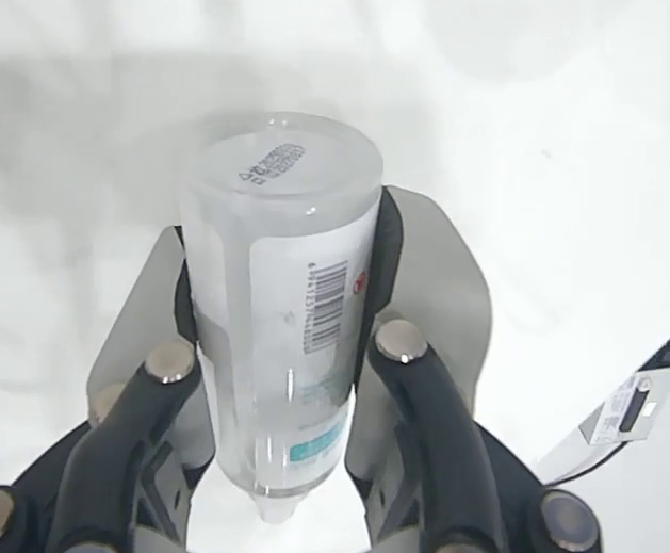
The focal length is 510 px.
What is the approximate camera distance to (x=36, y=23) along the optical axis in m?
0.10

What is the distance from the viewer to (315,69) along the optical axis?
11.1 centimetres

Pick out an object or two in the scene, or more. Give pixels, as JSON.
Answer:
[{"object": "clear bottle", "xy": [278, 274]}]

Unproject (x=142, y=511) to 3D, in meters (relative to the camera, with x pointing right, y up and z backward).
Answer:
(-0.026, -0.032, -0.072)

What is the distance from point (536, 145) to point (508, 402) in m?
0.10

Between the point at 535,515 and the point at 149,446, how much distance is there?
0.177 ft

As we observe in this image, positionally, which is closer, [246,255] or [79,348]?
[246,255]

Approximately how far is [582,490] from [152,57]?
1500 mm

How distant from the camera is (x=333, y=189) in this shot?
0.284ft

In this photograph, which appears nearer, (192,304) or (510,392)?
(192,304)

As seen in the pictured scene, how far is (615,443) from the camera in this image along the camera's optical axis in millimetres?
1209

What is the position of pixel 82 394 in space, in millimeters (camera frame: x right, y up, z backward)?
(-88, -42, -180)

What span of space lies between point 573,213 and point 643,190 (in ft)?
0.06

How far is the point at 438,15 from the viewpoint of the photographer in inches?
4.12

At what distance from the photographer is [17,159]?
0.397ft

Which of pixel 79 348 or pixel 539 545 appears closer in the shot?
pixel 539 545

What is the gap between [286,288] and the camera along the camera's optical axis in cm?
8.9

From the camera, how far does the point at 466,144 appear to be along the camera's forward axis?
12.5 cm
